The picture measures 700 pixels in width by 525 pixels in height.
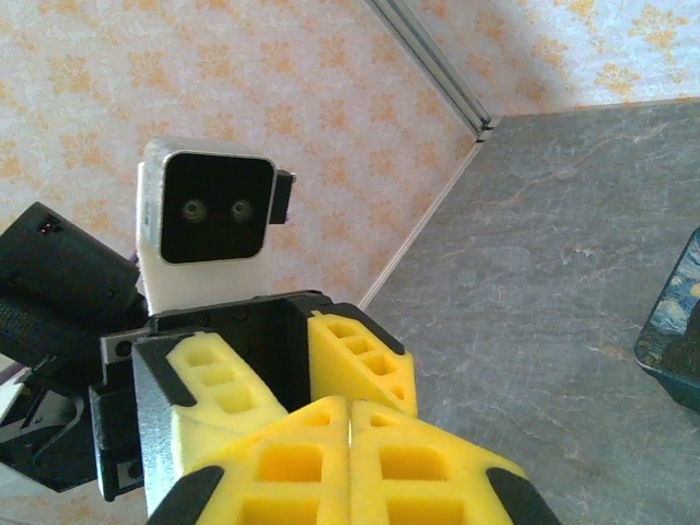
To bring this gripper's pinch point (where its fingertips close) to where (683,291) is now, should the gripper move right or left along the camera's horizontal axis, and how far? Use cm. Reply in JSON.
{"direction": "right", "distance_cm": 24.1}

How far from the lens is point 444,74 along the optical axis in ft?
2.48

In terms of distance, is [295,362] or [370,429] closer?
[370,429]

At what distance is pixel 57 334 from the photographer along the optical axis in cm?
19.5

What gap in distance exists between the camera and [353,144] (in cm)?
74.4

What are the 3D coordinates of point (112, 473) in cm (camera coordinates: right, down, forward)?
(-8.6, 7.6, 15.0)

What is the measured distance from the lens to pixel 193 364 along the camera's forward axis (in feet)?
0.42

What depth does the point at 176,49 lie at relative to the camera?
1.967 ft

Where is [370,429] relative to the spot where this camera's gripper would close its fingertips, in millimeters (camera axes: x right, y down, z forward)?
(2, -5, -18)

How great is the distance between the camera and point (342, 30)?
0.69 m

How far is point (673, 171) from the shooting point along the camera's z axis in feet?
1.50

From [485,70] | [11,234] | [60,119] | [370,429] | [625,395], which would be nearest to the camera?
[370,429]

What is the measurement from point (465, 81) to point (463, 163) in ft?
0.49

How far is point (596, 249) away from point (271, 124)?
0.49 metres

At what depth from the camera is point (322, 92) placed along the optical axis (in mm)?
699

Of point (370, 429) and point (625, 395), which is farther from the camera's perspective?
point (625, 395)

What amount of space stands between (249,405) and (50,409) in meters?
0.18

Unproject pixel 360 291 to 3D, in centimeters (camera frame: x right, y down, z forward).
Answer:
(1.1, 6.2, 82.1)

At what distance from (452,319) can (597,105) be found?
1.204 ft

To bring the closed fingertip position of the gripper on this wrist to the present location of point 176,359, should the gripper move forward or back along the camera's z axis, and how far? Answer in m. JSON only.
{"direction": "forward", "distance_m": 0.031}

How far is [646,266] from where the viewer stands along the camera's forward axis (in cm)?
41.8

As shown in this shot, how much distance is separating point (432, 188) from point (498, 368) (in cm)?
44.1

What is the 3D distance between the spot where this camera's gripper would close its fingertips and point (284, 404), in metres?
0.10

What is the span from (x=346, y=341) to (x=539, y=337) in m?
0.37

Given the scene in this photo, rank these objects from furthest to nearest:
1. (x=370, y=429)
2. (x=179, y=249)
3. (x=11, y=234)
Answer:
(x=11, y=234) → (x=179, y=249) → (x=370, y=429)

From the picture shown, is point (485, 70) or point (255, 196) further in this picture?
point (485, 70)

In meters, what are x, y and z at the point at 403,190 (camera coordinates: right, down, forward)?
(0.091, -0.128, 0.806)
